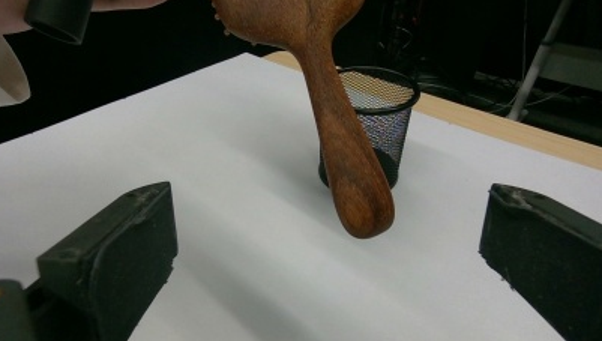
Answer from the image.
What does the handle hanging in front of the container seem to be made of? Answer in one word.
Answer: Wood
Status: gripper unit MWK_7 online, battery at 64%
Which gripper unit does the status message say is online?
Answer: MWK_7
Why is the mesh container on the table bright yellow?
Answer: It isn't yellow; it's black.
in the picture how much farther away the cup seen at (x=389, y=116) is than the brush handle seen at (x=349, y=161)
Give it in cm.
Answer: 10.2 centimetres
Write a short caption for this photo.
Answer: Brush held between open gripper jaws
